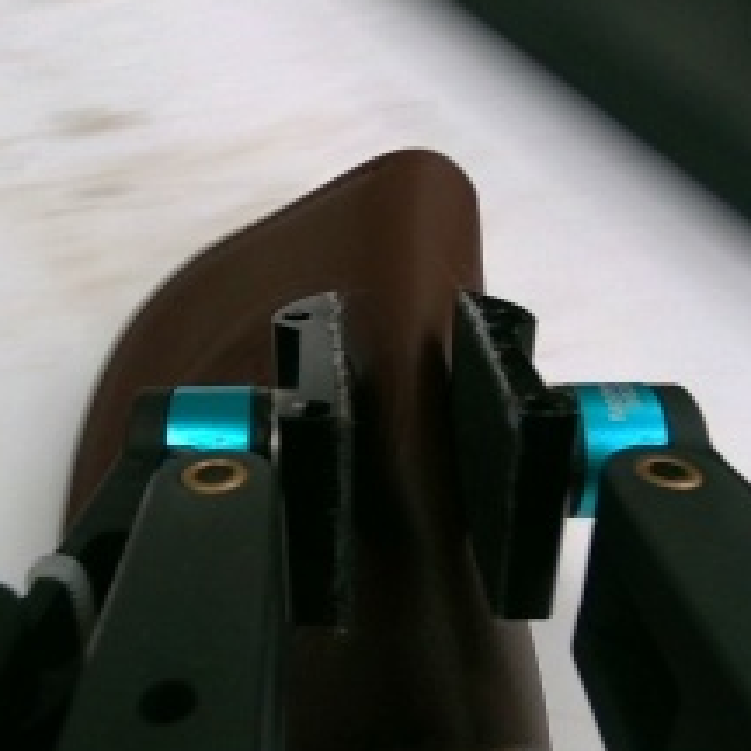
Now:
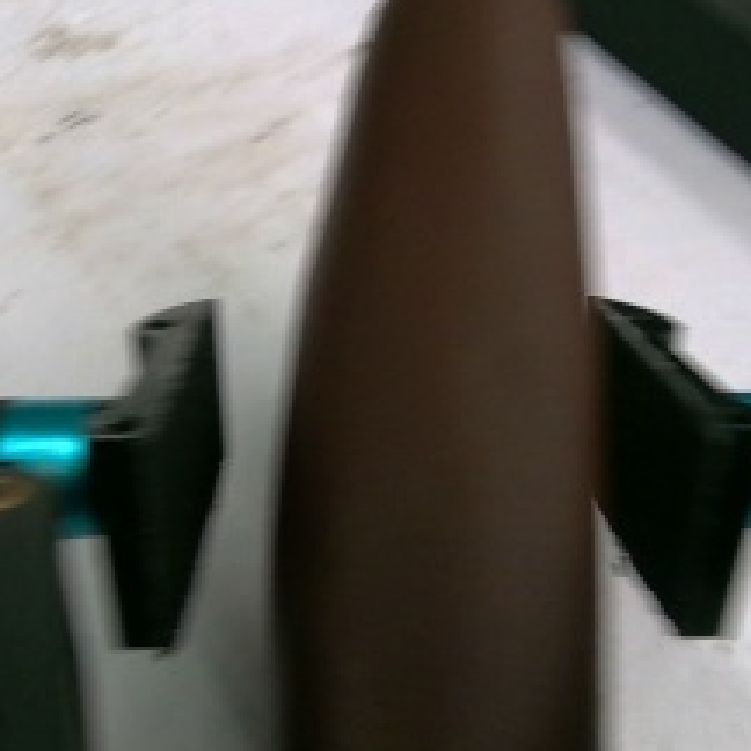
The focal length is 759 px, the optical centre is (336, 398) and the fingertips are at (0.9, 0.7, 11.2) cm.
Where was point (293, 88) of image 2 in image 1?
[294, 157]
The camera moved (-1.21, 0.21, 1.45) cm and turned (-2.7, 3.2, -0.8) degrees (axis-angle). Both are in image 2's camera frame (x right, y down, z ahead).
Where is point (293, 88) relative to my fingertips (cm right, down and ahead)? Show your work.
Same point in image 1: (294, 157)
Lens distortion: small
Corrected for the turn = (294, 157) rotated by (2.7, -3.2, 0.8) degrees = (254, 115)
Shift in x = 254 - 293 = -39 px
Pixels from centre = 254 - 336 = -82 px
Depth = (focal length · move right - pixels from centre · move ahead) / shift = (759 · (-1.21) - (-82) · 1.45) / (-39) = (-918.39 - (-118.9)) / (-39) = -799.49 / (-39) = 20.5 cm
Right of the camera = (x - centre x) · depth / focal length = (293 - 336) · 20.5 / 759 = -1.2 cm
Down from the camera = (y - centre y) · depth / focal length = (88 - 398) · 20.5 / 759 = -8.4 cm
Offset = (right, down, depth) - fingertips = (-1.2, -8.4, 20.5) - (0.9, 0.7, 11.2) = (-2.1, -9.1, 9.3) cm
Between the fingers? no
